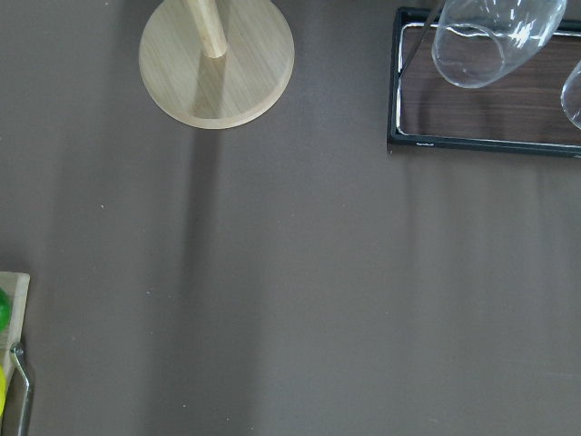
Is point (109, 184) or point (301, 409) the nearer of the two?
point (301, 409)

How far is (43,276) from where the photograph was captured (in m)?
0.384

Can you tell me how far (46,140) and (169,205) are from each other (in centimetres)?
13.8

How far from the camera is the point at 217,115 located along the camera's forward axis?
399mm

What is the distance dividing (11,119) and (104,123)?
93 millimetres

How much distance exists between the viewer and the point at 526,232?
388 millimetres

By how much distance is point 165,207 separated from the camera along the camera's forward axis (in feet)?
1.290

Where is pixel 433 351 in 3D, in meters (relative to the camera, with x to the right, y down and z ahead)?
(0.125, 0.119, 0.371)

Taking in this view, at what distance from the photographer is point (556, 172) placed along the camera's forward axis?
1.306 feet

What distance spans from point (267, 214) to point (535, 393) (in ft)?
0.929

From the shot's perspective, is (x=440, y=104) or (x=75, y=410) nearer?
(x=75, y=410)

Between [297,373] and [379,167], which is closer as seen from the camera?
[297,373]

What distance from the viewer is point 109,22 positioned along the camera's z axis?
0.426 m

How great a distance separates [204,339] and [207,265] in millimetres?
65

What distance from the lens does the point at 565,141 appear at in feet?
1.309

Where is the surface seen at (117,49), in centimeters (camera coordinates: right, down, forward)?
(-17.5, -16.8, 42.0)

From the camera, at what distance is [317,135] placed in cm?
40.4

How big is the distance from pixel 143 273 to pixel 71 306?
2.78 inches

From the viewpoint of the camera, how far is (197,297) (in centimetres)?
37.9

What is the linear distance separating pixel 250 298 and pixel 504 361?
0.231m

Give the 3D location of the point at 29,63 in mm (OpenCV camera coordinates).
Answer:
(-263, -154, 419)
